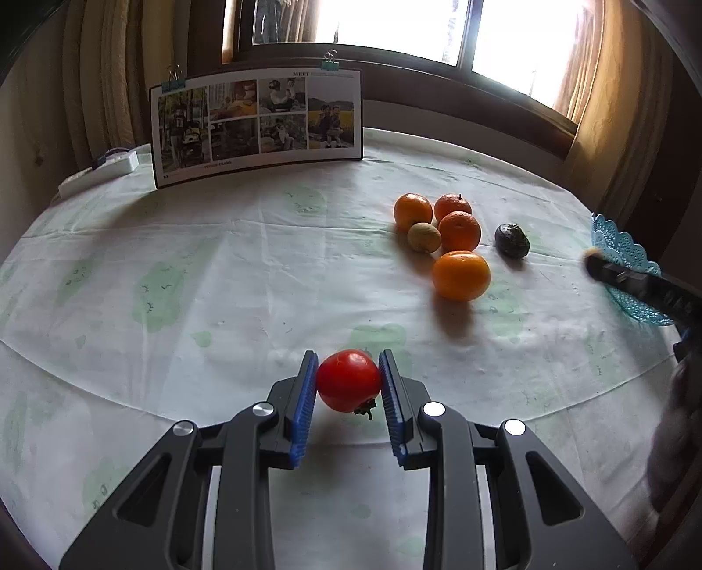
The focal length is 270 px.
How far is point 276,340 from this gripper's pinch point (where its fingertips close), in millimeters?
46

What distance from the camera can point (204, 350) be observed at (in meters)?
0.14

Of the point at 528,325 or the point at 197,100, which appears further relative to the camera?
the point at 197,100

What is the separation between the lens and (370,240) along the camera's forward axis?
0.23 m

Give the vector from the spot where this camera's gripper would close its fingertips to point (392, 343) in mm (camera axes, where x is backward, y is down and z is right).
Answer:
(-27, -3, 26)

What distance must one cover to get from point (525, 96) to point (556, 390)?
1.03 metres

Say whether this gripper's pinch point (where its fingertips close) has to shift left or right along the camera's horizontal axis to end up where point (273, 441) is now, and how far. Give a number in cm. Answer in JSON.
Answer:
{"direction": "left", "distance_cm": 2.1}

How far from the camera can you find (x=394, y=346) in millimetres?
156

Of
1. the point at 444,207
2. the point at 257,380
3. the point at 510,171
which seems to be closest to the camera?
the point at 257,380

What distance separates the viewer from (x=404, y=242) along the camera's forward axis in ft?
0.76

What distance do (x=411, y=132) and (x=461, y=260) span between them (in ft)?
2.22

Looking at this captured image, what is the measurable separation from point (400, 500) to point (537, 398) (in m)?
0.11

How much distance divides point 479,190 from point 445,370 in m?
0.31

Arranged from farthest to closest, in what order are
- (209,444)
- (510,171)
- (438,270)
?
(510,171)
(438,270)
(209,444)

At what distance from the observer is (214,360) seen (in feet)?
0.45

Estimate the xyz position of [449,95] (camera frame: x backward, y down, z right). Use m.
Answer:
(-0.592, -0.561, 0.291)

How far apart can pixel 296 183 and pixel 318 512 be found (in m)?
0.30

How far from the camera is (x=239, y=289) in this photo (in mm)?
174

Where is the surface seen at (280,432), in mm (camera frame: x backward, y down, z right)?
(-69, 41, -20)

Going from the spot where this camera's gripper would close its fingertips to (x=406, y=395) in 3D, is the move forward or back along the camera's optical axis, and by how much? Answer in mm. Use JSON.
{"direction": "back", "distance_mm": 46}

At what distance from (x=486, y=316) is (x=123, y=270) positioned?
297 millimetres

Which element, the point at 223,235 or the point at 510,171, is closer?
the point at 223,235

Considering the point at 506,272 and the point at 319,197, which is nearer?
the point at 506,272

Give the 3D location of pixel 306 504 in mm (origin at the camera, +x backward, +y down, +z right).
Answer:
(-92, 97, -19)

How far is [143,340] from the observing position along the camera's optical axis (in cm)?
13.4

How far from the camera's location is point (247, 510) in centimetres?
3.8

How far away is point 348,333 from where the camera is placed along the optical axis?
0.16m
